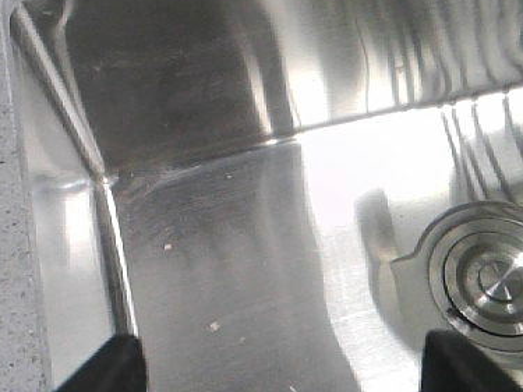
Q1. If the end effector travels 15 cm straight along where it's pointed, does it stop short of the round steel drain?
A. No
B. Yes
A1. B

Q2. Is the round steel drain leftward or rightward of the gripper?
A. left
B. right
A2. B

